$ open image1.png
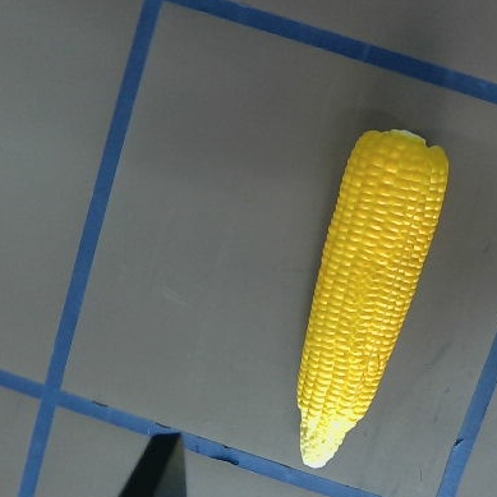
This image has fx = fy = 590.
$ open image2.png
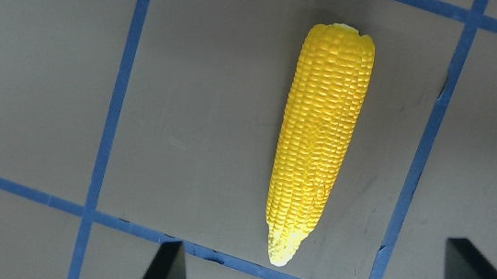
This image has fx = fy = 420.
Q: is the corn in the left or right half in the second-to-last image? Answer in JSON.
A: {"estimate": "right"}
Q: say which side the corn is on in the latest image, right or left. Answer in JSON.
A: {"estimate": "right"}
